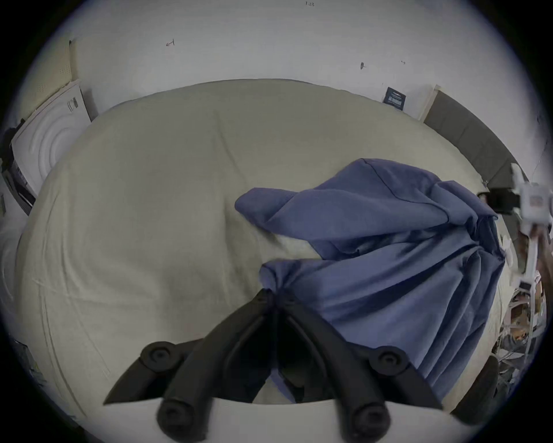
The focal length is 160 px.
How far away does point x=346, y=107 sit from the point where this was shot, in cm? 40.6cm
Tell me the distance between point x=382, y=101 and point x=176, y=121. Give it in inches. 43.6in
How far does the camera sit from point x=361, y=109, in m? 0.429m
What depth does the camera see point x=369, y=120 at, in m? 0.371m
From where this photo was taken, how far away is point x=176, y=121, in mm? 273mm
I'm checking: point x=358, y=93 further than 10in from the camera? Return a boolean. true
